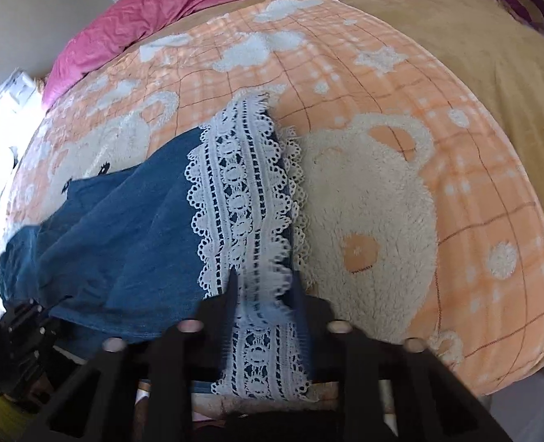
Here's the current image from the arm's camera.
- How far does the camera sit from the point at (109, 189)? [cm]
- 23.4 centimeters
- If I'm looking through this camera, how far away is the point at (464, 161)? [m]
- 0.152 meters
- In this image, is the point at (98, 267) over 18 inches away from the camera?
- nope
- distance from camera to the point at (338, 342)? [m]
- 0.071 meters
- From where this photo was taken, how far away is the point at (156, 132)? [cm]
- 28.5 centimeters
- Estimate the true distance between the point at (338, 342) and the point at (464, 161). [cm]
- 17.6 centimeters
